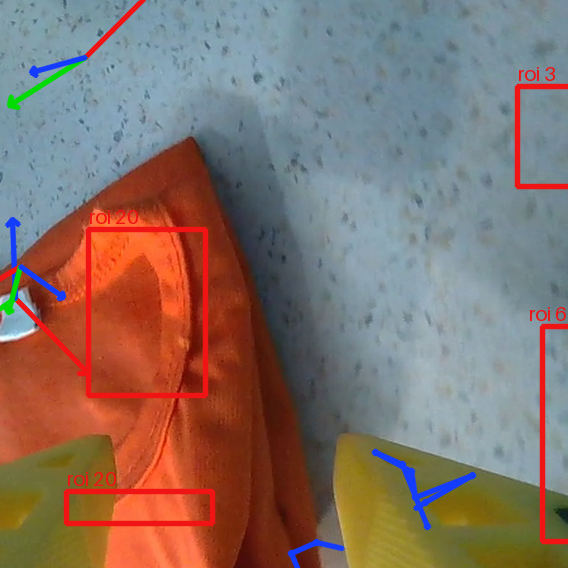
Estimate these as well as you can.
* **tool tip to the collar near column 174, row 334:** 4.7 cm
